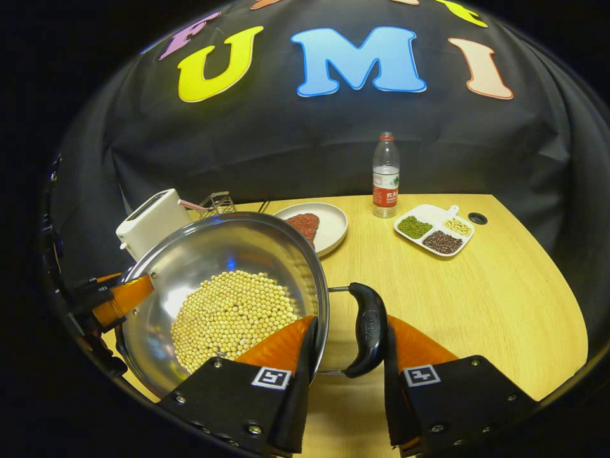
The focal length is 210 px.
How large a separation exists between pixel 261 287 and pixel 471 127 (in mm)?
647

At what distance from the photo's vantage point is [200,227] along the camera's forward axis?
0.243 meters

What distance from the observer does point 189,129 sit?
1.764 ft

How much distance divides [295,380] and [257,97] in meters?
0.649

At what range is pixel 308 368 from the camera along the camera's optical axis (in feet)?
0.247

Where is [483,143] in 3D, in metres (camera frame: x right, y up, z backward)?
(0.490, 0.291, -0.362)

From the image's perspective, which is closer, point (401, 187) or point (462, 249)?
point (462, 249)

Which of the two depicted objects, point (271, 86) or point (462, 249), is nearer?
point (462, 249)

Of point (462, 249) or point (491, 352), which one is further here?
point (462, 249)

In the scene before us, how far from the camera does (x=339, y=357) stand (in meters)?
0.220

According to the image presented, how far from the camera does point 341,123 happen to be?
474mm

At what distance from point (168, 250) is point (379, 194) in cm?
43.3

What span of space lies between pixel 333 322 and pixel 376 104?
0.565 metres

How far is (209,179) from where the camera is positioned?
2.156ft

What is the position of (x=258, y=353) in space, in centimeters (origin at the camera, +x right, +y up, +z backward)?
(-2.7, -7.0, -8.4)

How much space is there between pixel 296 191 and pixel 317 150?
16.0cm

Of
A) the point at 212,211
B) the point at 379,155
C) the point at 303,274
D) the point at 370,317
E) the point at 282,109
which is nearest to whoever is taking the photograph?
the point at 370,317

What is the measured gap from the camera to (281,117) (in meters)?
0.493

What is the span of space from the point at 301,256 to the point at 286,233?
31 mm

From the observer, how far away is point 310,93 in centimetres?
43.4

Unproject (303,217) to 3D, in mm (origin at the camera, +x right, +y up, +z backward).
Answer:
(-4, 32, -485)

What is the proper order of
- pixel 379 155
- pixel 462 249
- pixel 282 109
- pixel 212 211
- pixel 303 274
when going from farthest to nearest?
pixel 212 211 → pixel 282 109 → pixel 379 155 → pixel 462 249 → pixel 303 274

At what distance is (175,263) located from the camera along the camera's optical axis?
0.238 m
